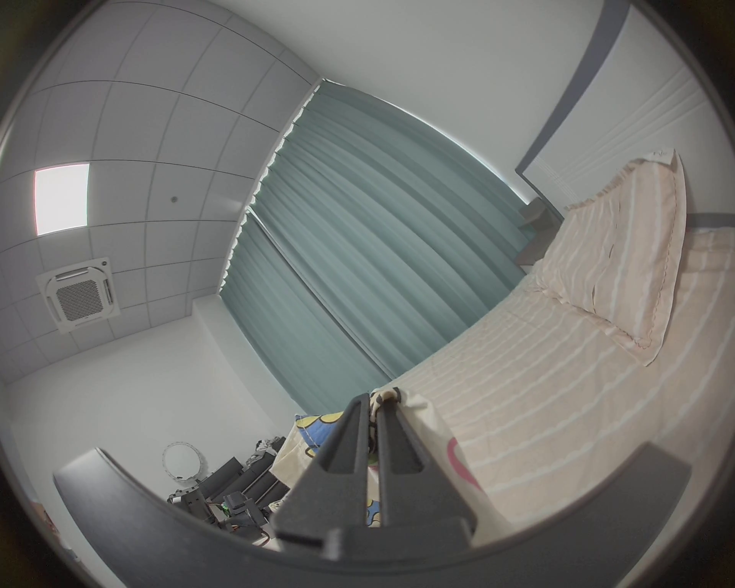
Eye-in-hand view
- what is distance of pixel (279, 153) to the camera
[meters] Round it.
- 1.8m
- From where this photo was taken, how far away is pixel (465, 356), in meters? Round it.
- 0.8m
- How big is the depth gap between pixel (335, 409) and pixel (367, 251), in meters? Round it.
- 0.6m
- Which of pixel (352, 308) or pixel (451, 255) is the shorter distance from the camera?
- pixel (451, 255)
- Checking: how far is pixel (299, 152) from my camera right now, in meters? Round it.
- 1.7m
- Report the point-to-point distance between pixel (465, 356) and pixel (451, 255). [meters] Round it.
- 0.8m
